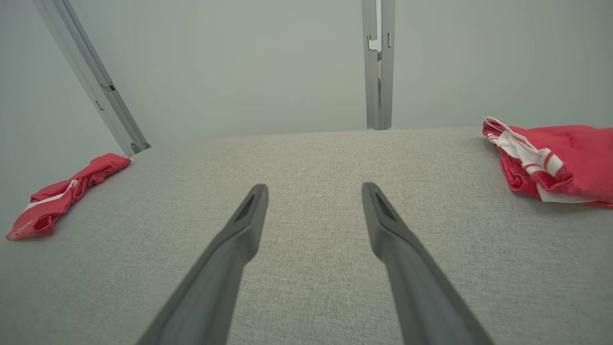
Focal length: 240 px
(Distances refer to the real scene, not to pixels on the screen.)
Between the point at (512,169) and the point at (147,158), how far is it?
0.652 m
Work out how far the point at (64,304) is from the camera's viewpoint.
0.245 m
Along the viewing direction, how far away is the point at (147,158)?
0.528 m
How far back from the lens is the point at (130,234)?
0.309 m
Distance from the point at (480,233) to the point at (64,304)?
0.441 m
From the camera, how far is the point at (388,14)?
0.585 m
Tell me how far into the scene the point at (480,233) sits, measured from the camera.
0.220 m
